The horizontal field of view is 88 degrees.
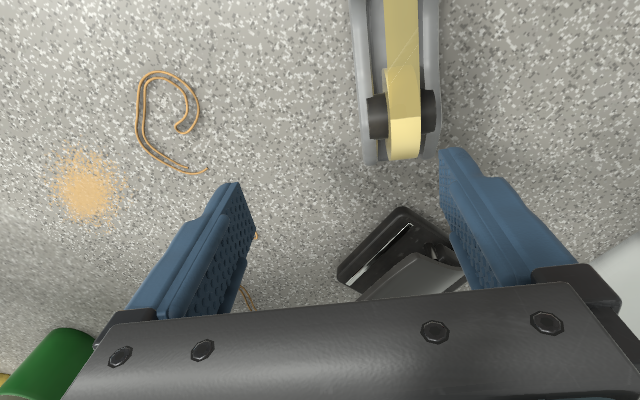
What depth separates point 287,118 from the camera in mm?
293

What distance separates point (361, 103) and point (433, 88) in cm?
5.0

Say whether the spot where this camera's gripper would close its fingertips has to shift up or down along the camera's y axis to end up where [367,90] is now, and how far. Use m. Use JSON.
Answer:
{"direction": "up", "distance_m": 0.074}

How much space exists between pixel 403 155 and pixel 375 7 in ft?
0.33

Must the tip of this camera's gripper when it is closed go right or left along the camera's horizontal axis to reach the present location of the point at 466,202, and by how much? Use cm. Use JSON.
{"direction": "right", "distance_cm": 3.7}

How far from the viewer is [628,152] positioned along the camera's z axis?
0.950 ft

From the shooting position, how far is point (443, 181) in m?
0.14

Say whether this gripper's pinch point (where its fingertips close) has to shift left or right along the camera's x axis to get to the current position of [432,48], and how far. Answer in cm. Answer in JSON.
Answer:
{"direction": "right", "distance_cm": 6.7}

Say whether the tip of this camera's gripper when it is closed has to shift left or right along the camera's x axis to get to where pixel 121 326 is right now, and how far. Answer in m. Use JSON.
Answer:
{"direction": "left", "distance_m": 0.053}

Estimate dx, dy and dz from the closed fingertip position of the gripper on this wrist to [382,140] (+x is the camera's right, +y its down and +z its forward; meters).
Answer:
(0.043, -0.046, 0.122)

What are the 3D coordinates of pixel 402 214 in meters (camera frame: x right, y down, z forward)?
(0.079, 0.014, 0.320)

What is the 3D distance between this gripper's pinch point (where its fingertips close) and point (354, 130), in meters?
0.15

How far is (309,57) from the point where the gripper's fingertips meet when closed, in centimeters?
15.8

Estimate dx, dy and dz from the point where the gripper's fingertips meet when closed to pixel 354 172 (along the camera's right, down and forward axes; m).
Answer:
(0.024, -0.023, 0.163)

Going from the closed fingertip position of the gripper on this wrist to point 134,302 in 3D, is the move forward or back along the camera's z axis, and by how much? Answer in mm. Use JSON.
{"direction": "back", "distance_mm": 59}

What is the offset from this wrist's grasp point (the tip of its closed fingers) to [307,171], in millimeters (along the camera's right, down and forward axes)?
(-21, -24, 166)

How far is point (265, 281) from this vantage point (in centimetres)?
40.1

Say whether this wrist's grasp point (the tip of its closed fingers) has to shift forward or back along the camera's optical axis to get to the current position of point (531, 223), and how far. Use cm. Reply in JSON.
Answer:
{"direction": "back", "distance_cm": 6.4}

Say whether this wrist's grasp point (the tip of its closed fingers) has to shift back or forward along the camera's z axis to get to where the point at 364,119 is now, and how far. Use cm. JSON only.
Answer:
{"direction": "forward", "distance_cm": 8.6}

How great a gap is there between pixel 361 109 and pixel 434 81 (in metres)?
0.05
